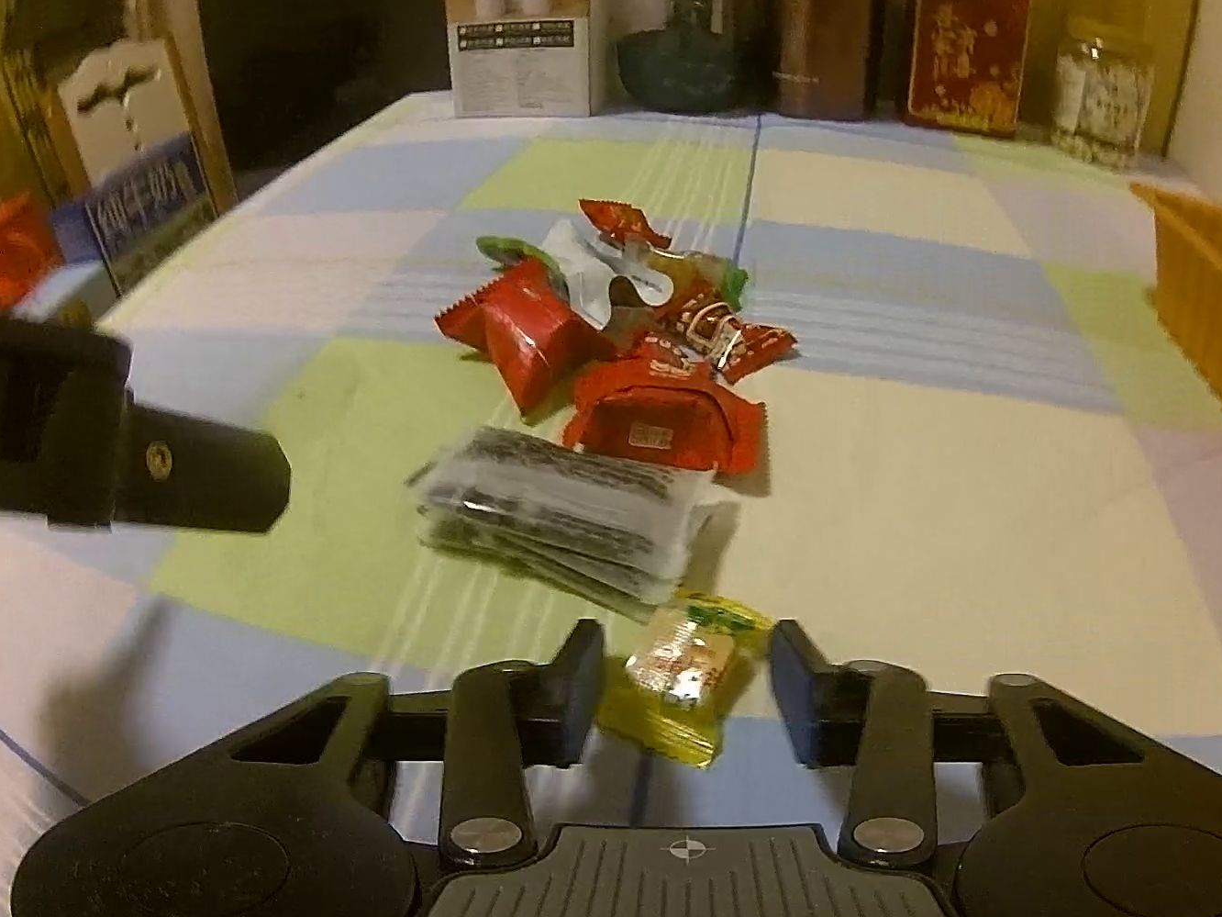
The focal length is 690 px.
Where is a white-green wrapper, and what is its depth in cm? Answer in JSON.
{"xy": [597, 270], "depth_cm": 27.8}
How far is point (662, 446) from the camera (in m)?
0.218
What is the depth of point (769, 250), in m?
0.345
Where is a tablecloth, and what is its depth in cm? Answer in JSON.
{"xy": [917, 498], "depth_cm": 21.2}
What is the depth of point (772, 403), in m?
0.248
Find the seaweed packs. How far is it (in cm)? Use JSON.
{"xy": [563, 520], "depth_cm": 18.3}
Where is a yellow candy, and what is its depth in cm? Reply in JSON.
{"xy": [683, 677], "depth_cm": 15.4}
